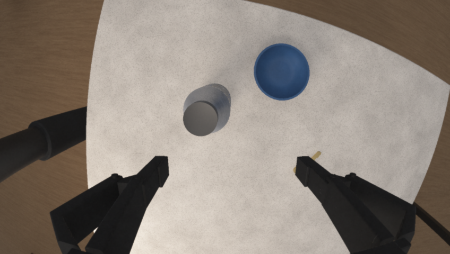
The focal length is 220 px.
tcp to the bottle at column 205, row 111 along the approach axis, how far
approximately 1.0 inches
From the fingertips, how far forward (along the gripper axis) is the bowl at column 281, row 71?
approximately 6.8 inches
What about the surface at column 319, row 117, within 20 inches of the jaw tips? Write 1 for yes and 0 for no.
1
gripper has to go right for the bottle at column 205, row 111? Write 1 for yes and 0 for no.
0
How much do the fingers need to go left or right to get in line with the bowl at column 281, row 71?
right: 3.3 inches
